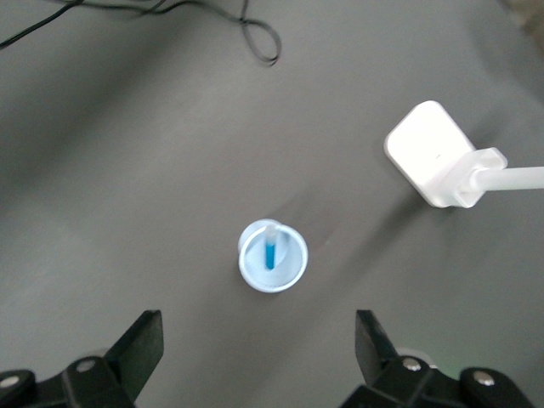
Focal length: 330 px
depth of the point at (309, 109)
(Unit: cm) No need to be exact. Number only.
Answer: 52
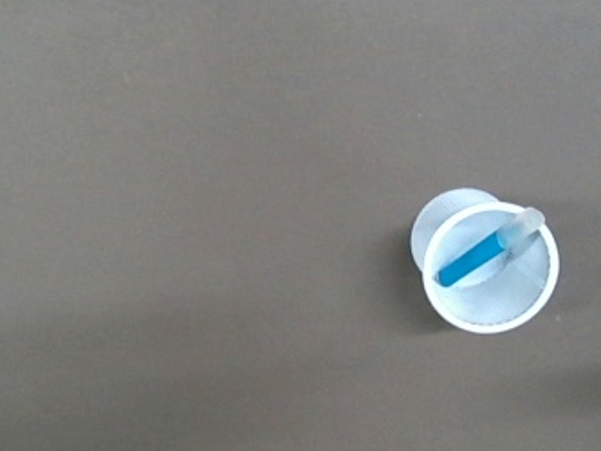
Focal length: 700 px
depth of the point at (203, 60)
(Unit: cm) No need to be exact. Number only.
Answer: 53
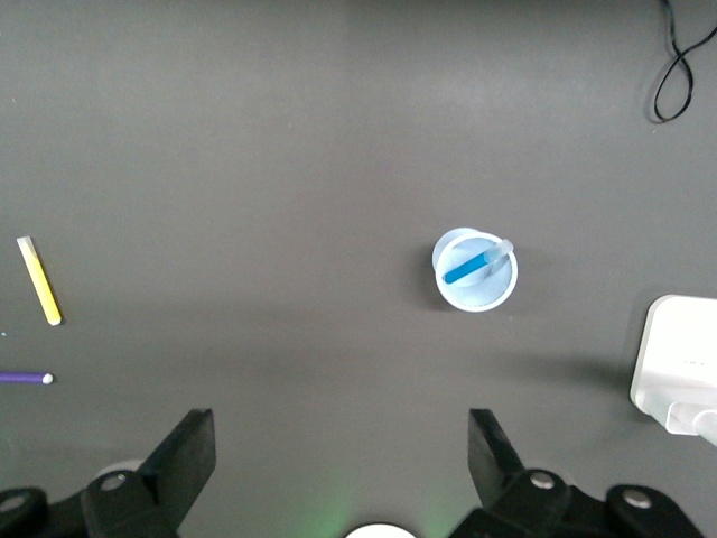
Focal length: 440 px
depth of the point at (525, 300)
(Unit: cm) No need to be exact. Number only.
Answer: 58
